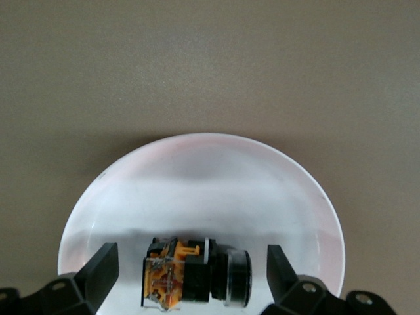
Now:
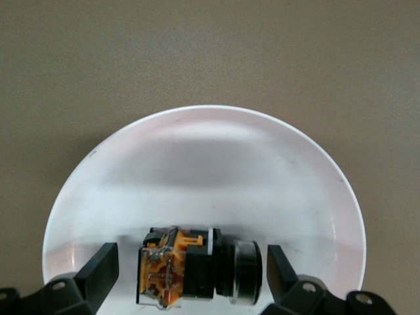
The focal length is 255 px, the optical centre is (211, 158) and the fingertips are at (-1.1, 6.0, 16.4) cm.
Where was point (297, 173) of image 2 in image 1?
[285, 189]
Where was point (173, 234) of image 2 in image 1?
[173, 244]
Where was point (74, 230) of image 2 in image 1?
[88, 229]
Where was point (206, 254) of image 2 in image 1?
[202, 263]
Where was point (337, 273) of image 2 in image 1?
[320, 267]
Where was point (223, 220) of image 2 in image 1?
[218, 230]
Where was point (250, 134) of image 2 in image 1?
[243, 155]
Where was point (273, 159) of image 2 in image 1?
[263, 176]
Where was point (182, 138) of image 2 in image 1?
[181, 159]
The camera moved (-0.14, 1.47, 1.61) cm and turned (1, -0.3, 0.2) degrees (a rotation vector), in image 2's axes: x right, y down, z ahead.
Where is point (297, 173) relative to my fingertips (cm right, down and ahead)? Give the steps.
In image 1: (285, 189)
Lens distortion: small
Without the rotation = (285, 189) rotated by (-1, 0.3, -0.2) degrees = (287, 193)
Disparity in y = 193 - 173 = 20 px
Pixels from centre = 193 - 158 = 35 px
Depth = (focal length * move down - pixels from centre * move ahead) / disparity = (255 * 1.47 - 35 * 1.61) / 20 = (374.85 - 56.35) / 20 = 318.5 / 20 = 15.9 cm
Right of the camera = (x - centre x) * depth / focal length = (297 - 211) * 15.9 / 255 = 5.4 cm
Down from the camera = (y - centre y) * depth / focal length = (173 - 158) * 15.9 / 255 = 0.9 cm
Offset = (right, down, depth) - fingertips = (5.4, 0.9, 15.9) - (-1.1, 6.0, 16.4) = (6.5, -5.1, -0.5) cm
If I closed now, would that point be between the fingertips? no
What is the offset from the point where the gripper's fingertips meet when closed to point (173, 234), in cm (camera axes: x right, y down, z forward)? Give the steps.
In image 1: (173, 244)
Lens distortion: small
Without the rotation = (173, 244) rotated by (-1, 0.3, -0.2) degrees = (174, 249)
Disparity in y = 249 - 234 = 15 px
Pixels from centre = 249 - 158 = 91 px
Depth = (focal length * move down - pixels from centre * move ahead) / disparity = (255 * 1.47 - 91 * 1.61) / 15 = (374.85 - 146.51) / 15 = 228.34 / 15 = 15.2 cm
Right of the camera = (x - centre x) * depth / focal length = (173 - 211) * 15.2 / 255 = -2.3 cm
Down from the camera = (y - centre y) * depth / focal length = (234 - 158) * 15.2 / 255 = 4.5 cm
Offset = (right, down, depth) - fingertips = (-2.3, 4.5, 15.2) - (-1.1, 6.0, 16.4) = (-1.2, -1.5, -1.2) cm
If I closed now, would that point be between the fingertips? maybe
